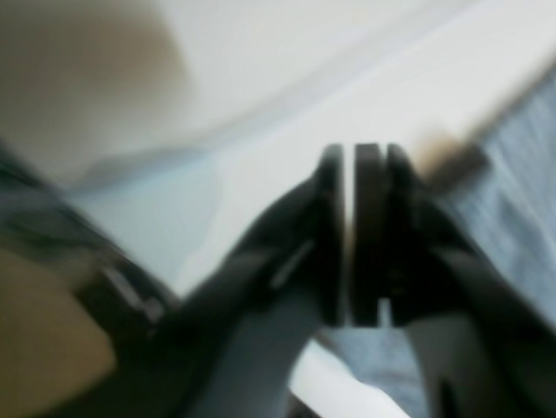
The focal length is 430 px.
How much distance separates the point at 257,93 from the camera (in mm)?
197

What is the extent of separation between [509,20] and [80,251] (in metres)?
0.237

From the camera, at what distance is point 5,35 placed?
0.588 ft

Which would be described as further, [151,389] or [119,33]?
[119,33]

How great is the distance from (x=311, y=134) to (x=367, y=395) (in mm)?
129

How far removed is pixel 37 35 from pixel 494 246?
225 mm

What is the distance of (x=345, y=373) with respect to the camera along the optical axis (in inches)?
8.12

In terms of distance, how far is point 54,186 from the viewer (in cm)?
19.5

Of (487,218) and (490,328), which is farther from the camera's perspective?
(487,218)

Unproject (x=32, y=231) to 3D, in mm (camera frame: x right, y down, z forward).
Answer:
(-98, 9, 197)

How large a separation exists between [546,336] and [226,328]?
0.048 m

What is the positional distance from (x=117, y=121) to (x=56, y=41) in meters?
0.036

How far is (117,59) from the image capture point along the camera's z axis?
0.612ft

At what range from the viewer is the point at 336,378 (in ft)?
0.674

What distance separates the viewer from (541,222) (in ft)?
0.708

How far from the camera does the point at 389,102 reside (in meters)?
0.205

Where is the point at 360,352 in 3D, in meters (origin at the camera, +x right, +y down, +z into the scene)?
(0.041, 0.070, 0.207)

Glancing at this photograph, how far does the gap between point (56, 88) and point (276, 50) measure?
0.089 meters

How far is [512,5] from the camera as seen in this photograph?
210 millimetres

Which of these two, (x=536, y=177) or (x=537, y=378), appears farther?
(x=536, y=177)

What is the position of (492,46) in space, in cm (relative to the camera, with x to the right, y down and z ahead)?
(11.4, -8.7, 20.9)
